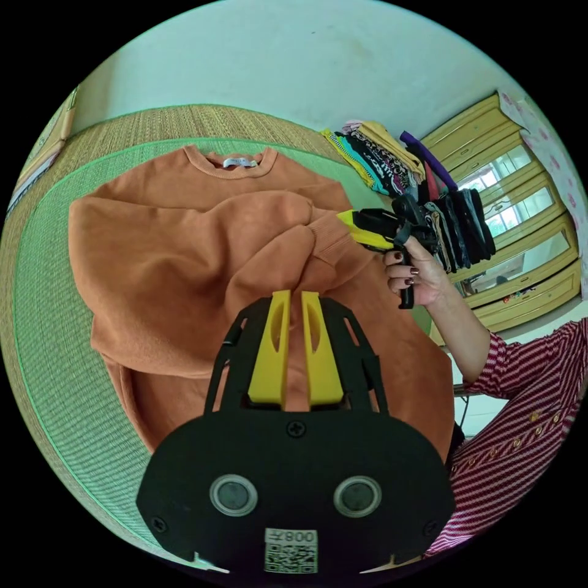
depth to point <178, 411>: 11.4 cm
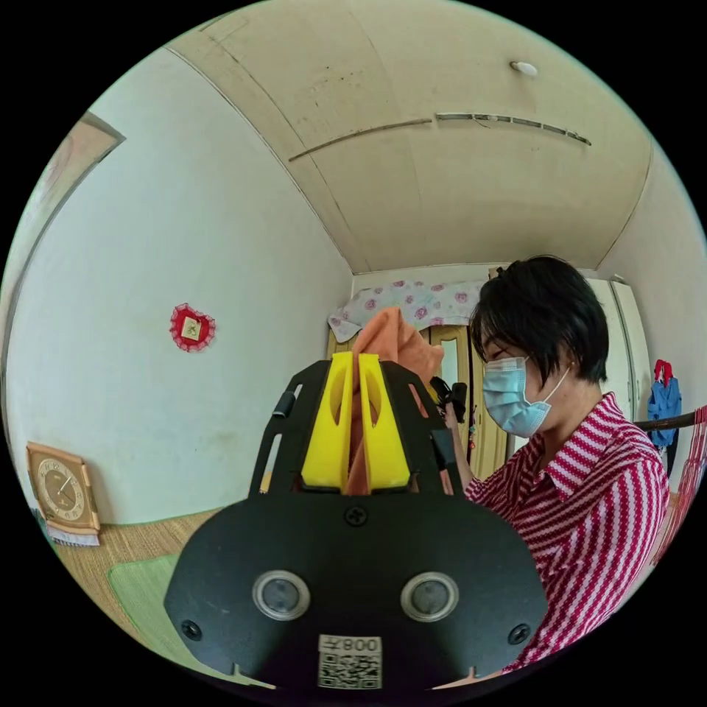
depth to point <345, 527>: 4.5 cm
